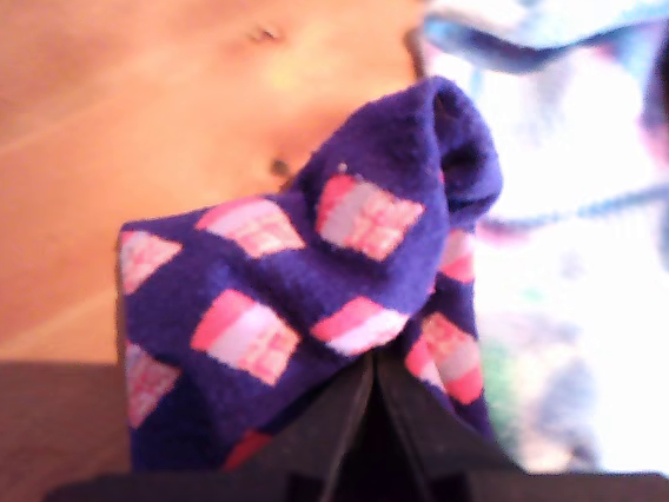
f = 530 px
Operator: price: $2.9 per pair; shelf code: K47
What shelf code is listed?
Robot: K47
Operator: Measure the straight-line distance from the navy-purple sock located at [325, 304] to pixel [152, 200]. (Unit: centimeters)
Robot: Somewhere around 6.4 centimeters.
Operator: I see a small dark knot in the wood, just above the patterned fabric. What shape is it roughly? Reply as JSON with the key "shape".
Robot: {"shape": "round"}
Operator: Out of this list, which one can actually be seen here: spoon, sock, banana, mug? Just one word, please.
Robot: Sock
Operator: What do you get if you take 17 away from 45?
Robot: 28
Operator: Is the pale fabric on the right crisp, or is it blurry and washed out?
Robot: Blurry and washed out
